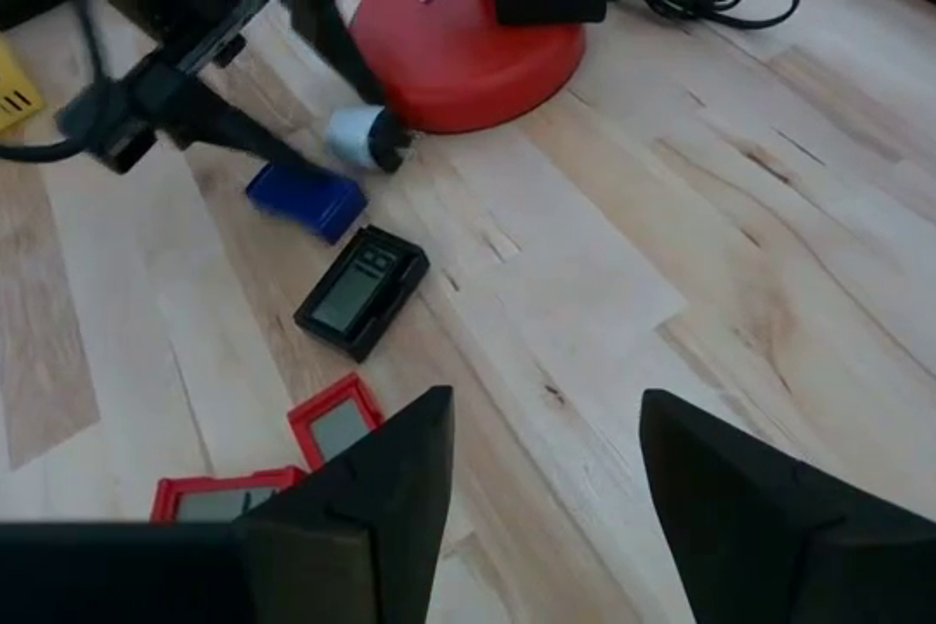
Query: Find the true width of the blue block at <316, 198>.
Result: 2.8 cm or so.
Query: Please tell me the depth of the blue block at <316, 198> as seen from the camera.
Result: 29.7 cm.
